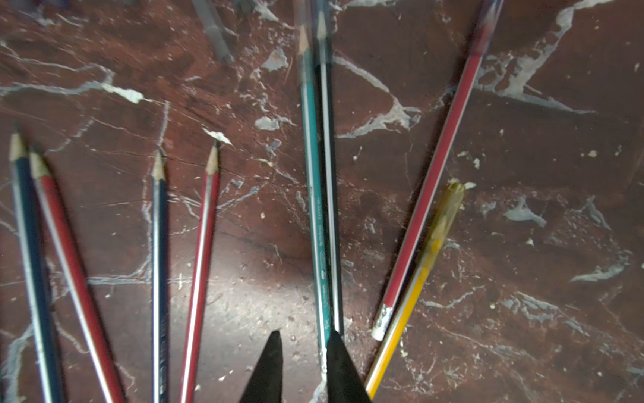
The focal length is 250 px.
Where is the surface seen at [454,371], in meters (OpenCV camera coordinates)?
(0.080, 0.097, 0.161)

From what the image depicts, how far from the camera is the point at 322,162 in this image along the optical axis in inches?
5.46

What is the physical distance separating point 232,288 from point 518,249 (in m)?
0.17

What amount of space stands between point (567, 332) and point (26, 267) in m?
0.31

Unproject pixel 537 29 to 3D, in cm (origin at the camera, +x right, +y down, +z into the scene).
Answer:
(12.0, -9.0, 15.0)

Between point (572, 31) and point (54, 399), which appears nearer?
point (54, 399)

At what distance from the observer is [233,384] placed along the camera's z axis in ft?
0.48

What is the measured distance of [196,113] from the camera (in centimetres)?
13.2

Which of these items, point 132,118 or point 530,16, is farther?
point 530,16

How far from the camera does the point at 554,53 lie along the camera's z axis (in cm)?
15.2

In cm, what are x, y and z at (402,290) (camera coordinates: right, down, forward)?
(4.5, 4.7, 14.9)

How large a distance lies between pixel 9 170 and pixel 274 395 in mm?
177

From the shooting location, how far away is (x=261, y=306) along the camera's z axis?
0.473 ft

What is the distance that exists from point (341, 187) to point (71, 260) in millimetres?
152

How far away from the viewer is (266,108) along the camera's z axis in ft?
0.45

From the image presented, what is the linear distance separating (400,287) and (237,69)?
0.14 metres

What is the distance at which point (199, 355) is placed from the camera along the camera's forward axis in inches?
5.59

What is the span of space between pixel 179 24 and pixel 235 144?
65 mm

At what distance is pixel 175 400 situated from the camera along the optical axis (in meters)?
0.14

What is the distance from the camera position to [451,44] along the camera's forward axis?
0.14 m

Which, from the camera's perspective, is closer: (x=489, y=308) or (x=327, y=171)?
(x=327, y=171)
